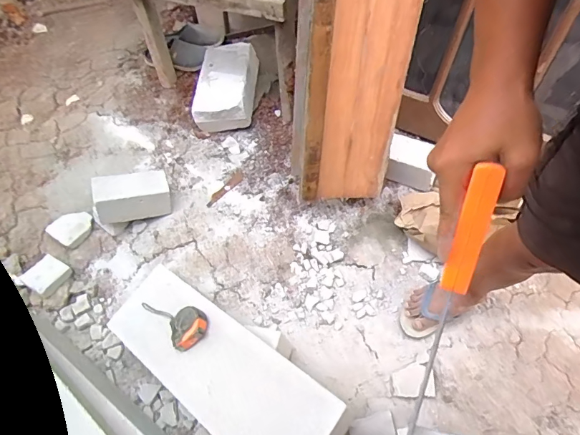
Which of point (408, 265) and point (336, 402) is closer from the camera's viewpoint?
point (336, 402)

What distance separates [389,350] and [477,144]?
0.880 m

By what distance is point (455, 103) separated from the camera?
1312 millimetres

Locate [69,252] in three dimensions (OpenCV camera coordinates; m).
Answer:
(-0.677, 0.107, 1.234)

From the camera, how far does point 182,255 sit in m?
1.210

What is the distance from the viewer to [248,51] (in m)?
1.440

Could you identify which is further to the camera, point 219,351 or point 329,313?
point 329,313

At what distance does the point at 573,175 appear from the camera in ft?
1.620

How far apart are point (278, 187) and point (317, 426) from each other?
2.518ft

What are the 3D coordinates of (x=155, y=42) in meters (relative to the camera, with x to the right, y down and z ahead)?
(-0.482, -0.629, 1.445)

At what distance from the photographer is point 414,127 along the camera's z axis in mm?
1365

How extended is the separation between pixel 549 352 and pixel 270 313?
0.739 m

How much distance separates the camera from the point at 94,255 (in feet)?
4.070

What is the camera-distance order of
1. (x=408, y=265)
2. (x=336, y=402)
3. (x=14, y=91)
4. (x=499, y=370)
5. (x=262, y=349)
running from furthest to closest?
(x=14, y=91) > (x=408, y=265) > (x=499, y=370) > (x=262, y=349) > (x=336, y=402)

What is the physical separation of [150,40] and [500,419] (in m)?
1.564

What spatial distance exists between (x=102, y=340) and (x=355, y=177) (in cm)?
86.5

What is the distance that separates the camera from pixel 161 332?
97.6 centimetres

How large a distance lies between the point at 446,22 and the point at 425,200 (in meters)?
0.564

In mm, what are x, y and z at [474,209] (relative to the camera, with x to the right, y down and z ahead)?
(147, -6, 321)

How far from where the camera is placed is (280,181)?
4.383 ft

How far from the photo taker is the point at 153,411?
3.405ft

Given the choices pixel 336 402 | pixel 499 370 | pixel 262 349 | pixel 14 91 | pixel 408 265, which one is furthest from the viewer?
pixel 14 91

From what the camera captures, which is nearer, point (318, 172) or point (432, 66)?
point (318, 172)
